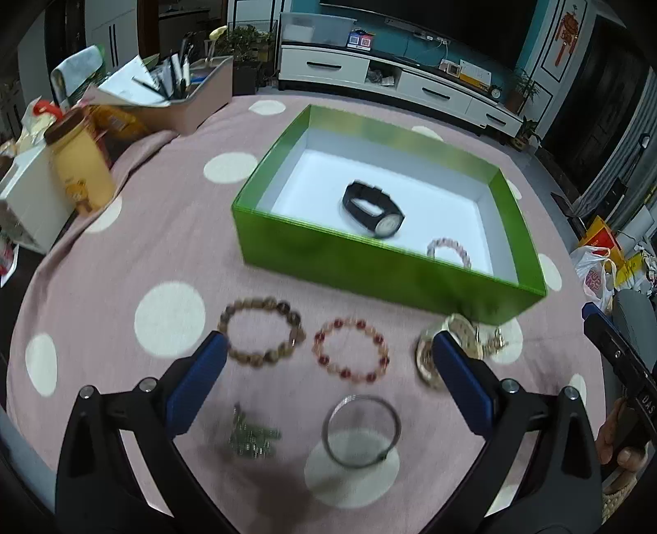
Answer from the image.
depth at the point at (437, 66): 146cm
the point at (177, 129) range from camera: 32cm
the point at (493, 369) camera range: 19cm
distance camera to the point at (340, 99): 152cm
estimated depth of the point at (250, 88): 133cm
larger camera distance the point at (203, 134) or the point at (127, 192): the point at (203, 134)
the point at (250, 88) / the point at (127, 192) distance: 153cm
